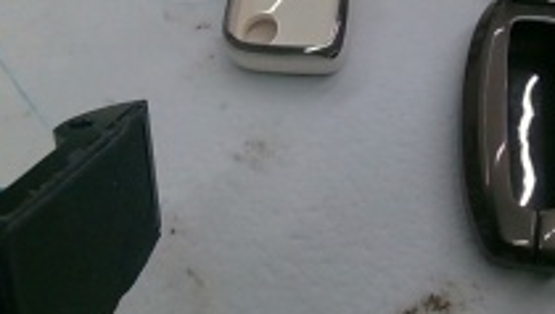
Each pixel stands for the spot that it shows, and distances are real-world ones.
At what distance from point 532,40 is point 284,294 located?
0.346 feet

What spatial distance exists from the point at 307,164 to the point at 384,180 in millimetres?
23

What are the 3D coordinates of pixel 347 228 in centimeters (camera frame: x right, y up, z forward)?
(2.0, -2.0, 16.0)

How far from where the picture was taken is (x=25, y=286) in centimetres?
6.9

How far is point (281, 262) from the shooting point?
158mm

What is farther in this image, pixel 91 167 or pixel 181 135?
pixel 181 135

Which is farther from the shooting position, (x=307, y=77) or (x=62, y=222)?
(x=307, y=77)

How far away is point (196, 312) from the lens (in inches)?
6.13

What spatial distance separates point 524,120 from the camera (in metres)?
0.158

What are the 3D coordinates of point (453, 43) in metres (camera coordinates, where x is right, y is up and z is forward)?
(0.059, 0.038, 0.185)

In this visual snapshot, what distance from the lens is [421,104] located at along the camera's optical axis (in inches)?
6.90

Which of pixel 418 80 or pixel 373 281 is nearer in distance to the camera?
pixel 373 281

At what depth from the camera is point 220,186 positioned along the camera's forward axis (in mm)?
172

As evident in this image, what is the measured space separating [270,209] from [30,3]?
0.126 metres

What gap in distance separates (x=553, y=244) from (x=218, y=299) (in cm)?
8.7

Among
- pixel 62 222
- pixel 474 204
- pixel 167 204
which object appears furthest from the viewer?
pixel 167 204

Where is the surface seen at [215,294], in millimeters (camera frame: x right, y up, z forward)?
(-15, -35, 157)

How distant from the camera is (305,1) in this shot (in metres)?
0.184

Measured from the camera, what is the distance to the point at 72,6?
216 millimetres

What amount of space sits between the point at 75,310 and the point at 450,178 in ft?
0.373

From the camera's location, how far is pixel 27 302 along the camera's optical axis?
70 millimetres

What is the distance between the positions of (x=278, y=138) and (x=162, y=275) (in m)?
0.050

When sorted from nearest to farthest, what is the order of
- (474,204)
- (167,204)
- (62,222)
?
(62,222) < (474,204) < (167,204)
